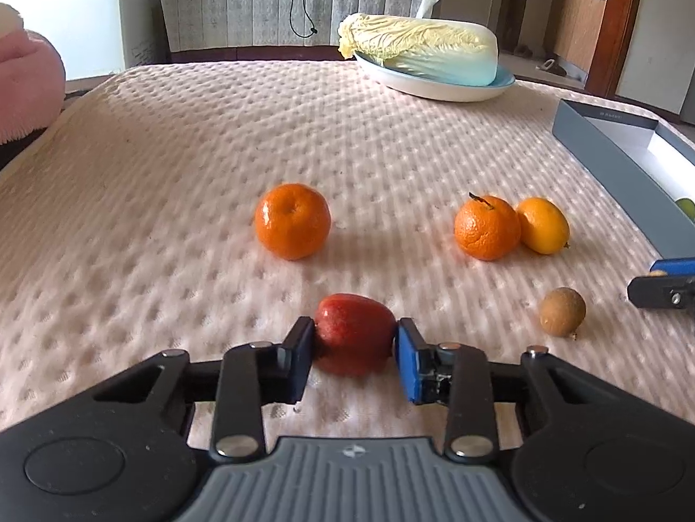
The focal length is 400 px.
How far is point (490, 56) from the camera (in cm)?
41.6
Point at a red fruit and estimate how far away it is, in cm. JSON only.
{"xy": [353, 339], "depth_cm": 13.8}
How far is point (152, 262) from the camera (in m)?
0.199
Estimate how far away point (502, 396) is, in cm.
9.3
